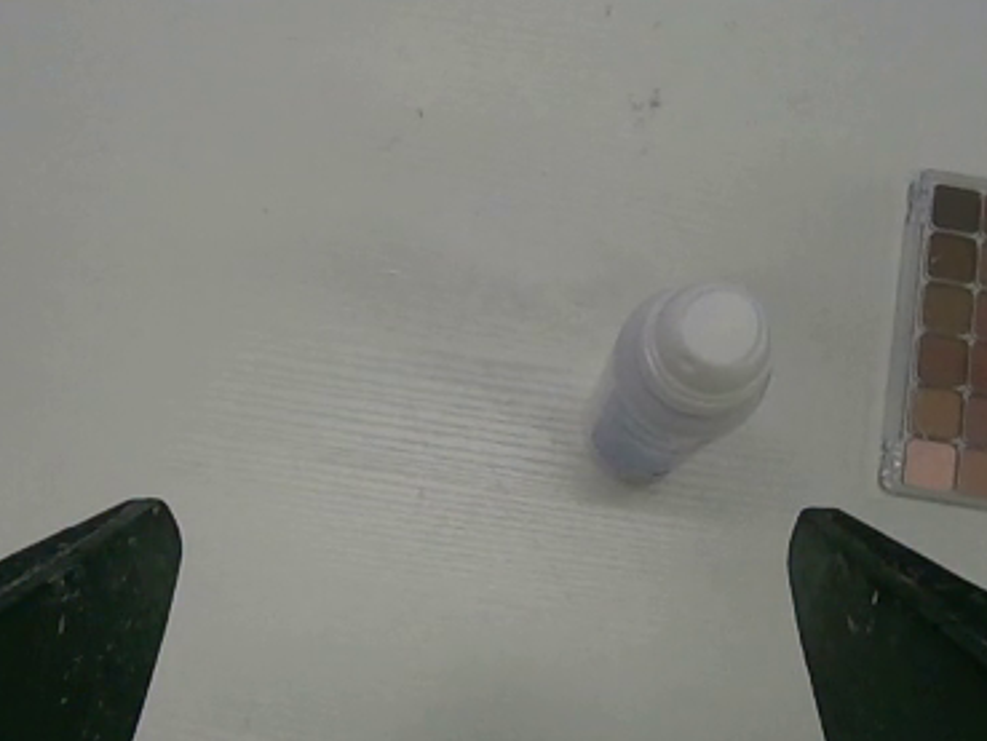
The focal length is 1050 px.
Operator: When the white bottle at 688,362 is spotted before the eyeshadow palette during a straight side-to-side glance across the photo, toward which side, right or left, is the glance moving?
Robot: right
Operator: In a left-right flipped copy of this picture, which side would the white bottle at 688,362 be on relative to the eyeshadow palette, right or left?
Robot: right
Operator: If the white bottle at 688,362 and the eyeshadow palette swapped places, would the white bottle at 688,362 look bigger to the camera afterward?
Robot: no
